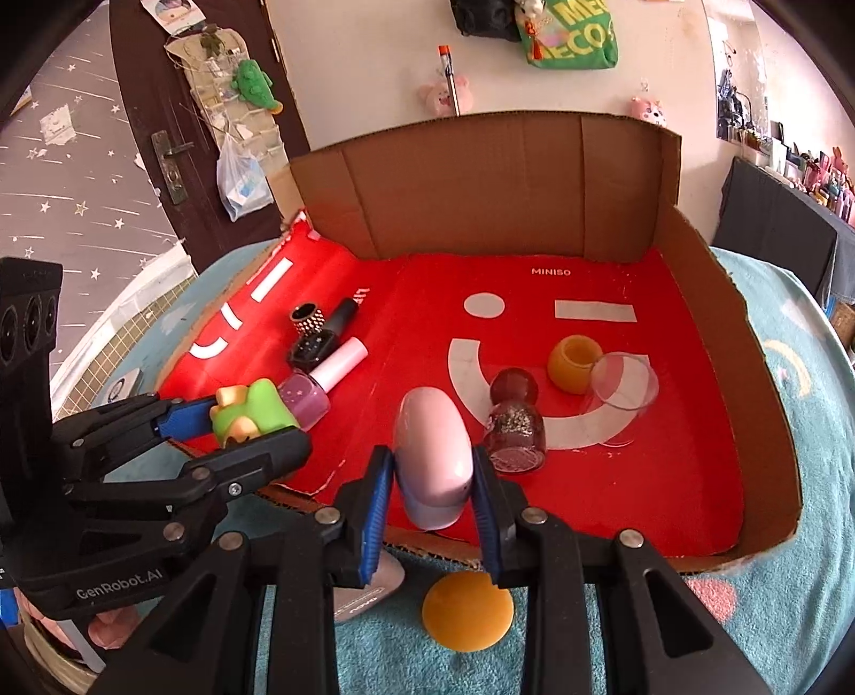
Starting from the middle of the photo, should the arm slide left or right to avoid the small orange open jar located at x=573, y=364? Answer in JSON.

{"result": "left"}

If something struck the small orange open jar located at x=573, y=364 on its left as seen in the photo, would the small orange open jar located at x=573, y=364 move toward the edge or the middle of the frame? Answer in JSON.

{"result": "the edge"}

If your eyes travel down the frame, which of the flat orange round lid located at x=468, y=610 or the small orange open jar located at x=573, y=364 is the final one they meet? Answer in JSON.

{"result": "the flat orange round lid"}

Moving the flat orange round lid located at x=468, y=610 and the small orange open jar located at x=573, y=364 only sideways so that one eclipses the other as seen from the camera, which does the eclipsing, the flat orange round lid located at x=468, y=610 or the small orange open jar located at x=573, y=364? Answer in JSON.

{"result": "the flat orange round lid"}

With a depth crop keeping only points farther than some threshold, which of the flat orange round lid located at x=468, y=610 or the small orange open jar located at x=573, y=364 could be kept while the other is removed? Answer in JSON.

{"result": "the small orange open jar"}

